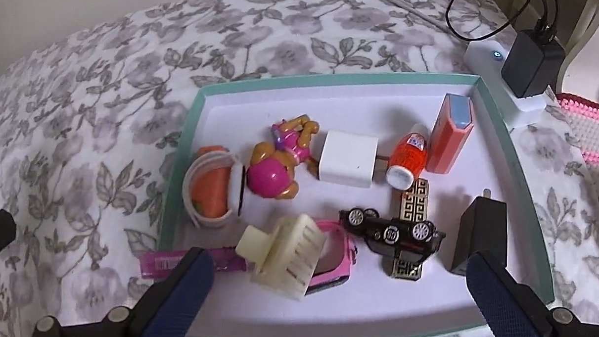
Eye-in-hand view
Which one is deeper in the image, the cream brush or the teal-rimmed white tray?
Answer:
teal-rimmed white tray
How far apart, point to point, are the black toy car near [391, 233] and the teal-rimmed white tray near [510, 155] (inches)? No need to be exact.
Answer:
6
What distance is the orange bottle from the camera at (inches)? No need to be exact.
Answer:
9
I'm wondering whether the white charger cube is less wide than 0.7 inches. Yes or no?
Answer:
no
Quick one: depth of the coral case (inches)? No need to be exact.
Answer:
8
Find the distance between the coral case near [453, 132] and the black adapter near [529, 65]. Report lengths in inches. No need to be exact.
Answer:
5
